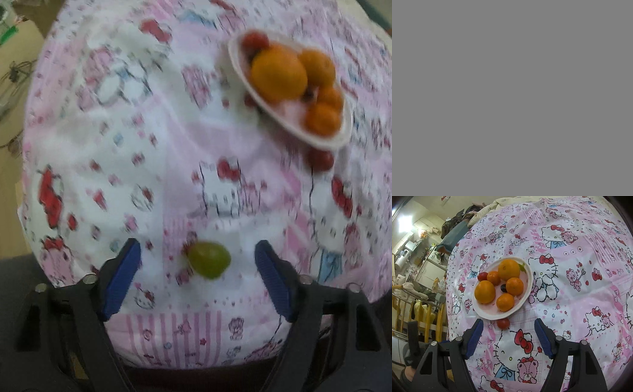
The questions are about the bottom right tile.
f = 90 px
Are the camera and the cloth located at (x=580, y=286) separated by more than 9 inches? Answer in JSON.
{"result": false}
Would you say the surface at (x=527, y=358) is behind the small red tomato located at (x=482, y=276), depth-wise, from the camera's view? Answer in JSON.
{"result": false}
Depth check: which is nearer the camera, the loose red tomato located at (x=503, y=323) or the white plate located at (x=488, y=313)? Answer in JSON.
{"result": "loose red tomato"}
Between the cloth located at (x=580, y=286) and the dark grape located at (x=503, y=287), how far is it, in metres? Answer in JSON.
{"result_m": 0.192}
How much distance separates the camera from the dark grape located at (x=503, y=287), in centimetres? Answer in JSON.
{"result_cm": 25.0}
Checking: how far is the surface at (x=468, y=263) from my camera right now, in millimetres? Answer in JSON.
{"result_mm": 400}
